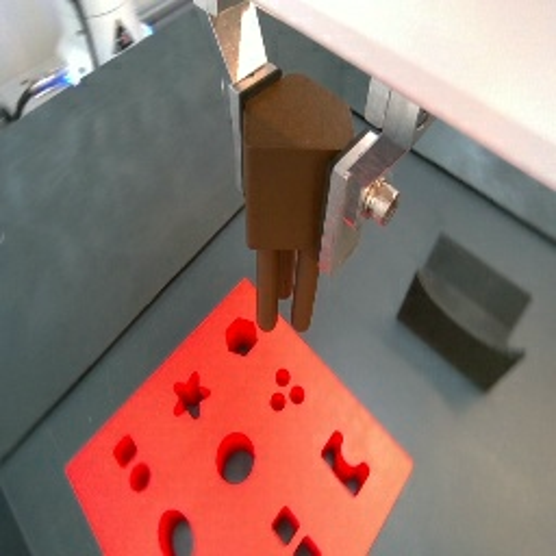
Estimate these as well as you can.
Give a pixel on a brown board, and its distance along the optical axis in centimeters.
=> There isn't a brown board in this view.
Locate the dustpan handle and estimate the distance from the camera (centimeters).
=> I can't spot any dustpan handle.
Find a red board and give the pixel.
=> (294, 446)
